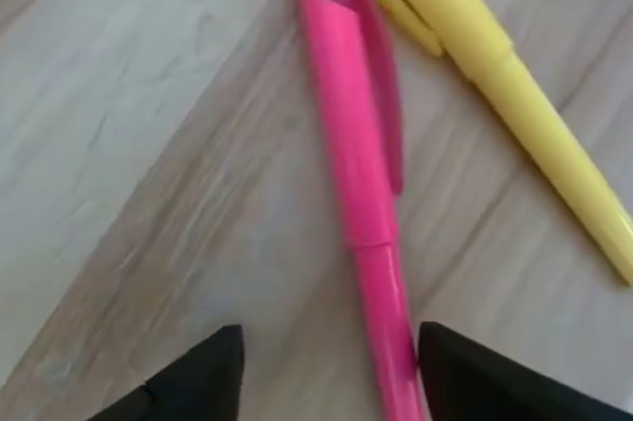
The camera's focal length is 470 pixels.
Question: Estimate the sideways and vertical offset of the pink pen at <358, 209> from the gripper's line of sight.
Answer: Translate 0.6 centimetres to the right and 3.1 centimetres up.

